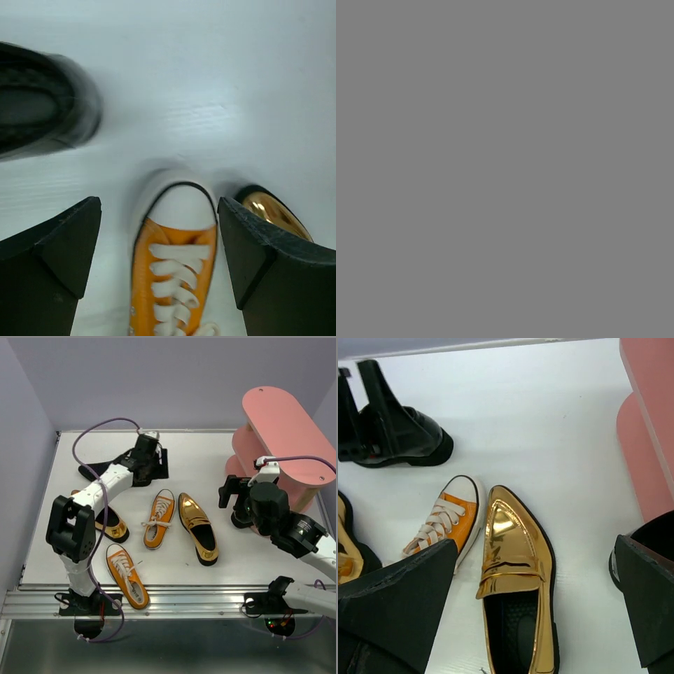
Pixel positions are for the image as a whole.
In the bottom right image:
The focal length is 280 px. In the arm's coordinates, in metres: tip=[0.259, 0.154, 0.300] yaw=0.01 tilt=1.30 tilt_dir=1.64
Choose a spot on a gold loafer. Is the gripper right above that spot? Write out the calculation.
Gold loafer: pixel (518, 569)
Going straight down, the gripper lands at: (582, 598)
Error right in the image ≈ -0.071 m
Error up in the image ≈ 0.030 m
Image right, in the arm's axes = (cos(yaw), sin(yaw)) = (cos(0.01), sin(0.01)) = (1.000, 0.010)
Image up, in the arm's axes = (-sin(yaw), cos(yaw)) = (-0.010, 1.000)
Move = error right × image right + error up × image up = -0.071 × (1.000, 0.010) + 0.030 × (-0.010, 1.000) = (-0.071, 0.029) m
Goal = tip + move = (0.259, 0.154) + (-0.071, 0.029) = (0.188, 0.183) m
Distance to move = √((-0.071)² + 0.029²) = 0.077 m
Lined up (within 0.02 m)? 0.077 ≥ 0.02, so no
